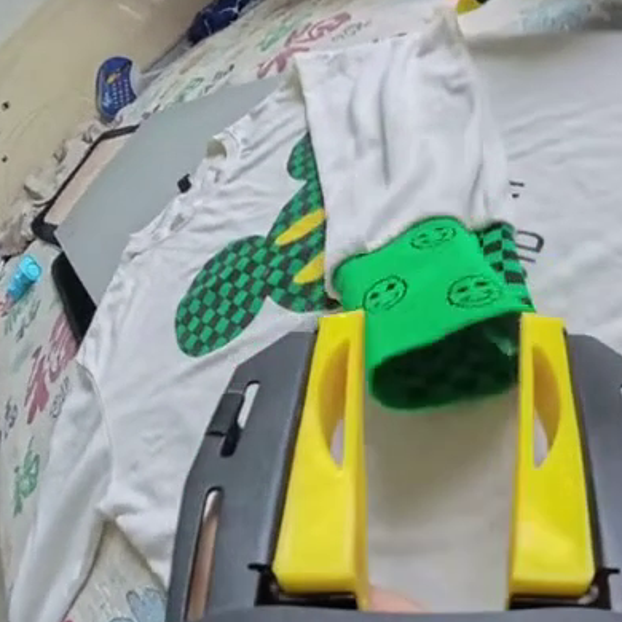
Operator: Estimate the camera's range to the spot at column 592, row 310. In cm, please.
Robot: 35.7
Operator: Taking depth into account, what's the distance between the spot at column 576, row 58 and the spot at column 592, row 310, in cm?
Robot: 49.0
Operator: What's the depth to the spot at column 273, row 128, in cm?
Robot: 101.4
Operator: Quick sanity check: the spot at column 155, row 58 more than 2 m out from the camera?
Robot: yes
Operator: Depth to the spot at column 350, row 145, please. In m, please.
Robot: 0.758
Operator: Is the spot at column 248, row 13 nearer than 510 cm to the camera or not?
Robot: yes
